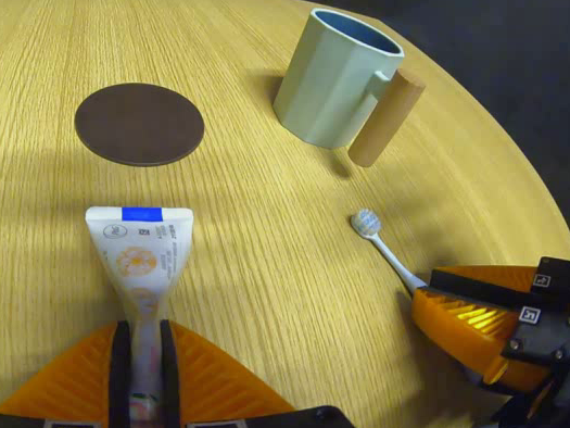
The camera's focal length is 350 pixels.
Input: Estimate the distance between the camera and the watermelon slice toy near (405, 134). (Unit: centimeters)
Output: not visible
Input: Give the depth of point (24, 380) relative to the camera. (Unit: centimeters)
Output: 10.2 cm
